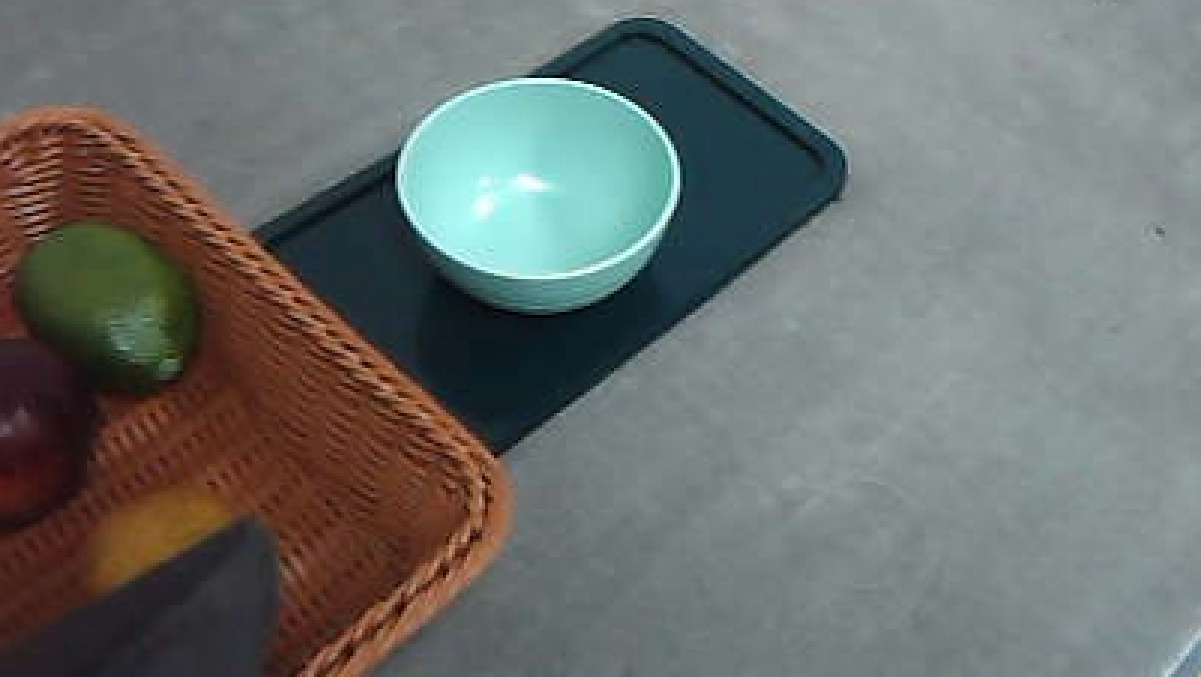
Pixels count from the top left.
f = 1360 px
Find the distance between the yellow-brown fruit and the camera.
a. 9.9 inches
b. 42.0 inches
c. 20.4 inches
c
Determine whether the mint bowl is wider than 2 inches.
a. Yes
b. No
a
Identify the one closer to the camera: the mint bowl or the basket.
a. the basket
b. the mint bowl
a
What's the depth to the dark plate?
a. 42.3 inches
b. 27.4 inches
b
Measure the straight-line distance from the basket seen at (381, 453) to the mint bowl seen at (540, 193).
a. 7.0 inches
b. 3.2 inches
a
